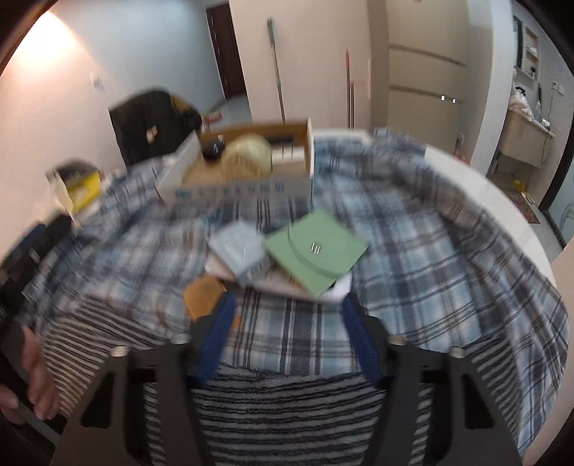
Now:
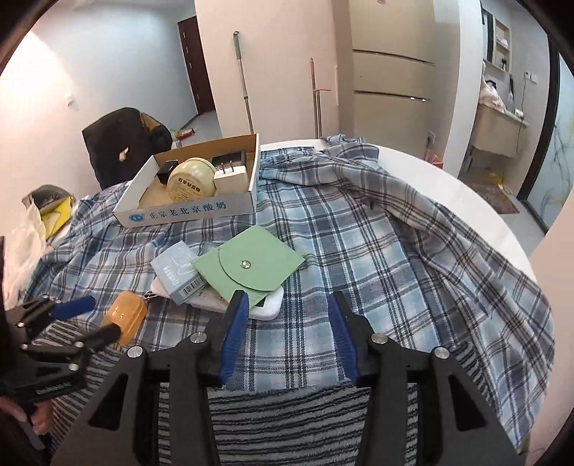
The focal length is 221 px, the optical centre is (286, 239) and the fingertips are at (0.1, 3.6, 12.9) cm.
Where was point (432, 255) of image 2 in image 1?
[476, 253]
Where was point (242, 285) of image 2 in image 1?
[314, 269]
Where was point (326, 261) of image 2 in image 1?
[385, 250]
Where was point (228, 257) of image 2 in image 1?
[298, 240]
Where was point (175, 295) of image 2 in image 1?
[242, 276]
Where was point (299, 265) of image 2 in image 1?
[363, 252]
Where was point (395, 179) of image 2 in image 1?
[446, 179]
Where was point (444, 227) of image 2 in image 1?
[488, 228]
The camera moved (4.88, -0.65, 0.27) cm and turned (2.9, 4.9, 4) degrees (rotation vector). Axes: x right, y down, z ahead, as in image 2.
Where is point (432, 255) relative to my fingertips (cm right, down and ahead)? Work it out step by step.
Match in image 1: (476, 253)
Lens distortion: too large to triangulate
Depth ≈ 20.4 cm
Right of the camera ≈ 16.2 cm
Down from the camera ≈ 1.7 cm
Offset = (right, down, depth) - fingertips = (16.2, 1.7, 20.4) - (0.1, 3.6, 12.9) = (16.1, -1.9, 7.5) cm
Between the fingers? no
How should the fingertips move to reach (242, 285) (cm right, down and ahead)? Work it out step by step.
Match in image 1: (314, 269)
Lens distortion: small
With the camera's turn undone = (314, 269) rotated by (-2.9, -4.9, -4) degrees = (298, 279)
Shift in x = 298 - 242 = 56 px
Pixels from centre = 298 - 286 = 12 px
Depth = (focal length · move right - pixels from centre · move ahead) / shift = (221 · 4.88 - 12 · 0.27) / 56 = (1078.48 - 3.24) / 56 = 1075.24 / 56 = 19.2 cm
Right of the camera ≈ -3.9 cm
Down from the camera ≈ 4.2 cm
Offset = (right, down, depth) - fingertips = (-3.9, 4.2, 19.2) - (0.1, 3.6, 12.9) = (-4.0, 0.6, 6.3) cm
Between the fingers? no
